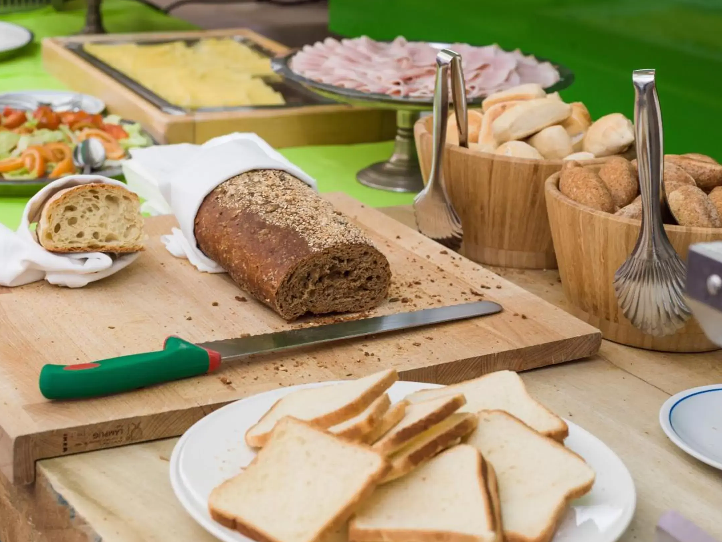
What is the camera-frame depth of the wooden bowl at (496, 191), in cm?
139.8
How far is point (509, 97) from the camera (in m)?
1.45
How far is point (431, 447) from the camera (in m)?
0.84
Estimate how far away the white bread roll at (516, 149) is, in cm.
136.1
